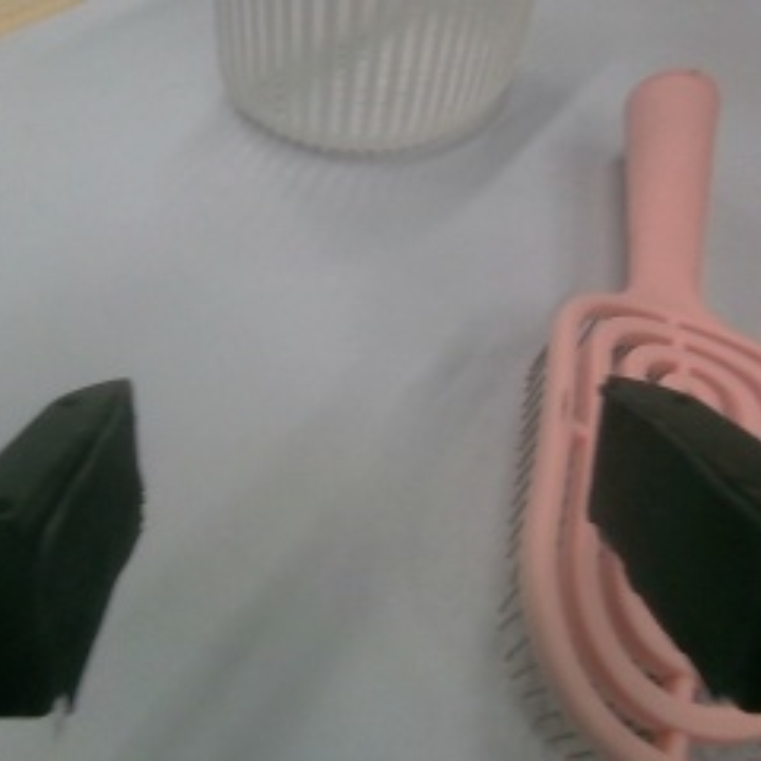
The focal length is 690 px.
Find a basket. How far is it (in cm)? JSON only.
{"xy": [372, 61], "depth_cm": 22.1}
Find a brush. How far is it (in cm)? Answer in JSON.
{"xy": [673, 318], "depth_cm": 18.0}
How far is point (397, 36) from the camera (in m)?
0.211
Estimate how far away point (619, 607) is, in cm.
13.1
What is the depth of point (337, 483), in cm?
17.8
